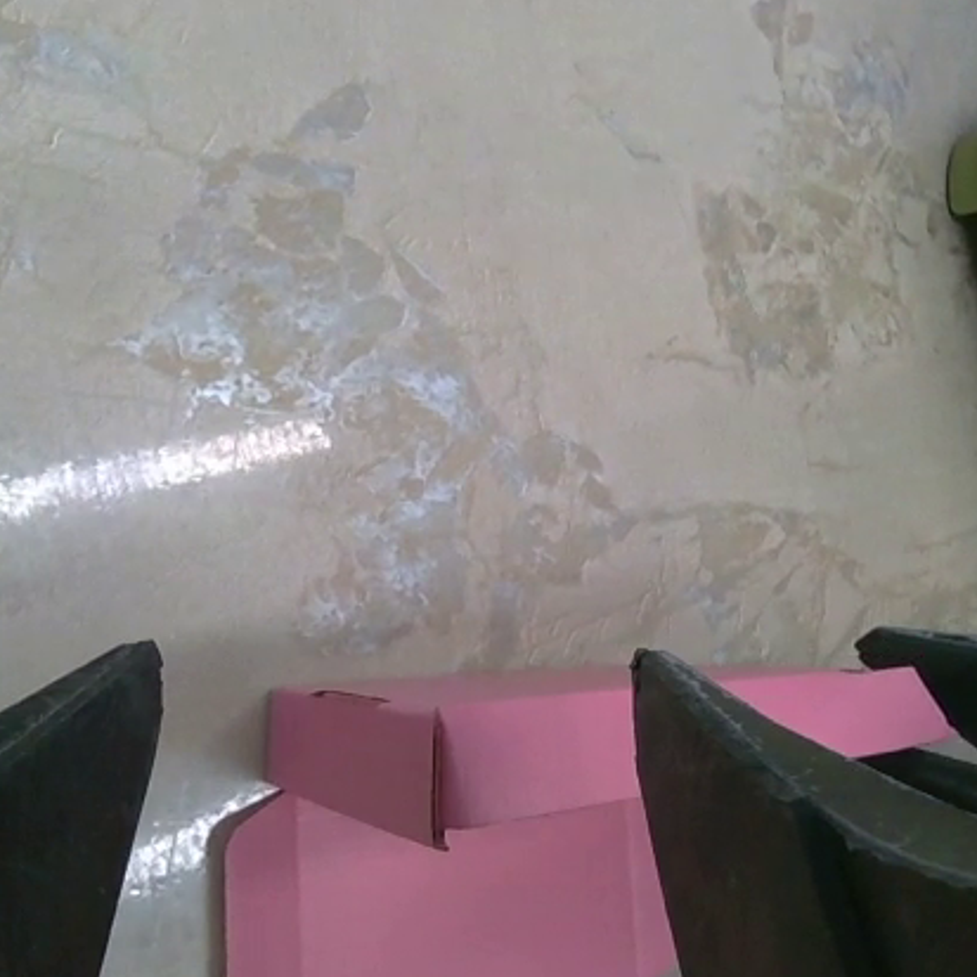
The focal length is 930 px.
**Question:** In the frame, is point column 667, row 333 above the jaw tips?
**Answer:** yes

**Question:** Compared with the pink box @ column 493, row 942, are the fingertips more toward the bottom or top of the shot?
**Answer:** top

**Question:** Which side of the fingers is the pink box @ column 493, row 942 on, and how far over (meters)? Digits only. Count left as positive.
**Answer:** -0.023

